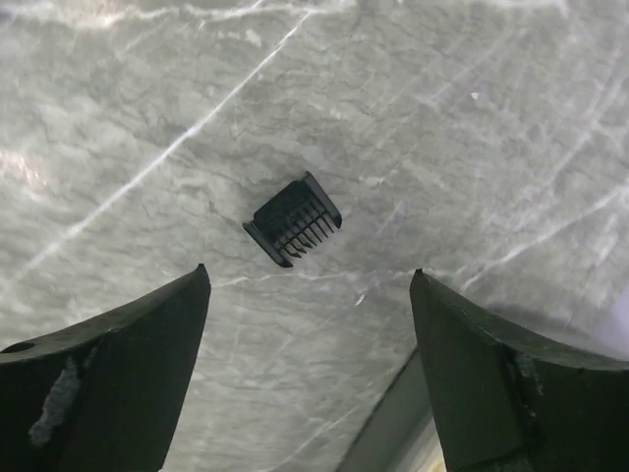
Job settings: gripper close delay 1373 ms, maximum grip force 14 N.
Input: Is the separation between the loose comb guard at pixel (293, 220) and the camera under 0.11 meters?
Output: no
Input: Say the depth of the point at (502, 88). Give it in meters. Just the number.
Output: 0.249
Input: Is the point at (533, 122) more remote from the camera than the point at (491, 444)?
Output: yes
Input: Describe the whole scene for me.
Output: A gripper's two dark fingers reach in from the bottom of the view over a grey, marble-patterned surface with white veins. A small black toothed piece lies on the surface ahead of them. Something blurry and partly cut off sits in the lower right corner.
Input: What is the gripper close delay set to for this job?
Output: 1373 ms.
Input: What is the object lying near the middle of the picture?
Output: It is a small black piece with a row of comb-like teeth, which looks like a clipper guard.
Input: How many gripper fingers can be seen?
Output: Two fingers.
